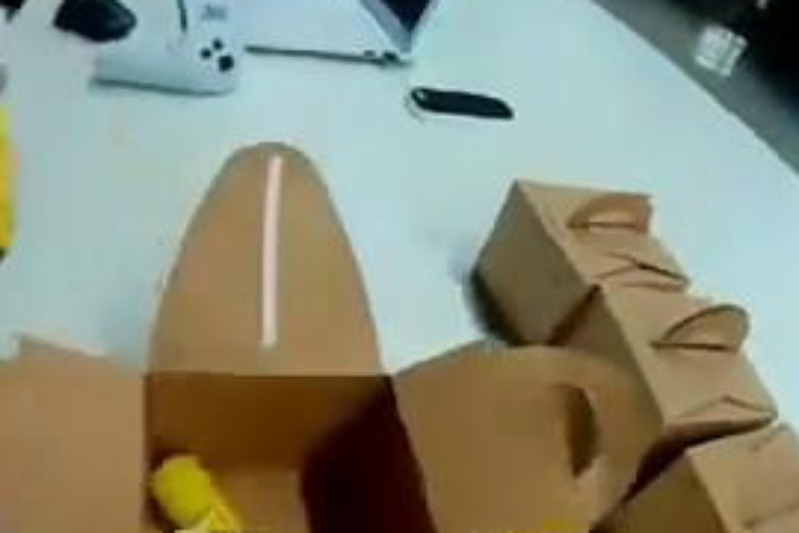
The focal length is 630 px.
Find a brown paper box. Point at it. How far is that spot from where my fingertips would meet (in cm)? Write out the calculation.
Where the fingertips would meet: at (420, 503), depth: about 12.8 cm
Brown paper box: at (560, 244), depth: about 34.9 cm
Forward = object depth - fingertip depth = 34.9 - 12.8 = 22.1 cm
Right of the fingertips: about 10.0 cm
Down from the fingertips: about -5.8 cm
Distance = sqrt(forward^2 + right^2 + down^2) = sqrt(22.1^2 + 10.0^2 + (-5.8)^2) = 24.9 cm
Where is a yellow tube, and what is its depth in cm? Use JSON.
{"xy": [184, 490], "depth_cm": 24.0}
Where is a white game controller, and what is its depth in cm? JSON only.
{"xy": [205, 60], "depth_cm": 51.6}
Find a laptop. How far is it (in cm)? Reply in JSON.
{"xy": [356, 7], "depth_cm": 78.7}
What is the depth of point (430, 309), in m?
0.402
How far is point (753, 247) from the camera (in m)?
0.616
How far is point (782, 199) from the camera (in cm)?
76.9
